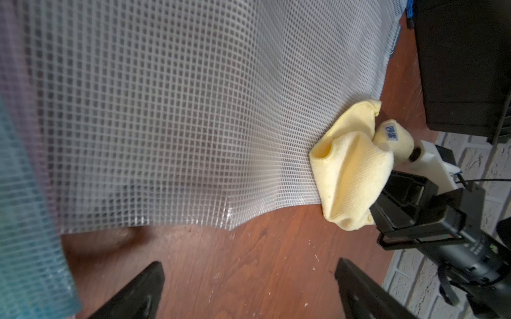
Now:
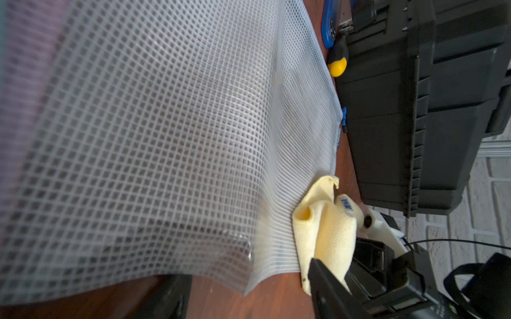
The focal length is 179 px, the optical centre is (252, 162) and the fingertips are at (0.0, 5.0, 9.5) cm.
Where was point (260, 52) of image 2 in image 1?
out of view
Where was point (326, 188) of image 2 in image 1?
[363, 116]
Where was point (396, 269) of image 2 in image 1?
[434, 206]
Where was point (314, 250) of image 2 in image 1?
[336, 185]
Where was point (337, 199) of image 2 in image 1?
[381, 127]
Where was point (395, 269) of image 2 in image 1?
[432, 205]
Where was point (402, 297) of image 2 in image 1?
[432, 231]
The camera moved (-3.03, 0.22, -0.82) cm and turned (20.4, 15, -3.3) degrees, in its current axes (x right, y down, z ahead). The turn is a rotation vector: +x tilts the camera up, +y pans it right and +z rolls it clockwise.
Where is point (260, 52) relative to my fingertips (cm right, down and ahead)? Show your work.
In image 1: out of view, so can't triangulate
Estimated depth ≈ 11.2 cm
Right of the camera ≈ 0.5 cm
Down from the camera ≈ -6.5 cm
Offset = (right, down, depth) - fingertips = (0.5, -6.5, 11.2) - (0.0, 5.0, 9.5) = (0.5, -11.5, 1.7) cm
Between the fingers? no
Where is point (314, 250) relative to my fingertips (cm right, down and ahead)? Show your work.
In image 1: (336, 185)
Lens distortion: small
With the camera's turn undone = (336, 185) rotated by (-20.4, -15, 3.3) degrees = (287, 255)
Shift in x = 287 - 314 = -27 px
Pixels from centre = 287 - 252 = 35 px
Depth = (focal length × move right - pixels from centre × move ahead) / shift = (179 × (-3.03) - 35 × (-0.82)) / (-27) = (-542.37 - (-28.7)) / (-27) = -513.67 / (-27) = 19.0 cm
Right of the camera ≈ 6.6 cm
Down from the camera ≈ 8.8 cm
Offset = (right, down, depth) - fingertips = (6.6, 8.8, 19.0) - (0.0, 5.0, 9.5) = (6.6, 3.8, 9.5) cm
Between the fingers? no
